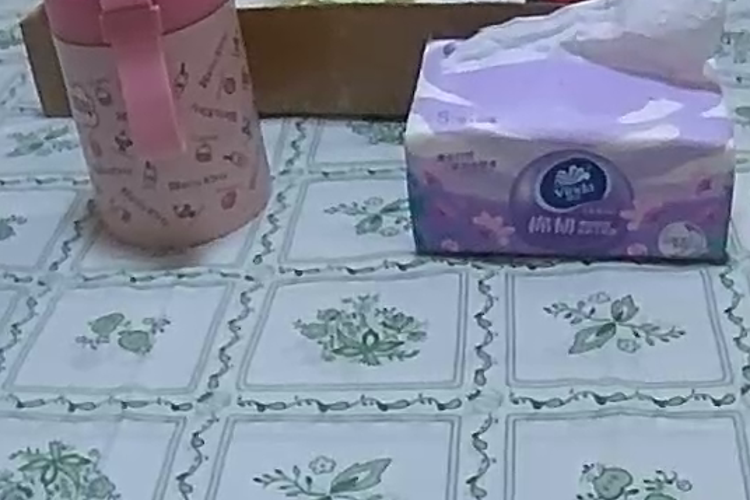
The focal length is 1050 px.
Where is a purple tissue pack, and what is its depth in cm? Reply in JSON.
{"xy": [554, 154], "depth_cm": 40.0}
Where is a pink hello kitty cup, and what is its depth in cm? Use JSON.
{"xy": [142, 16], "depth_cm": 41.3}
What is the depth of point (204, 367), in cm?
41.3
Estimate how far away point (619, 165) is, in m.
0.394
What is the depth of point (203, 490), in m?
0.362
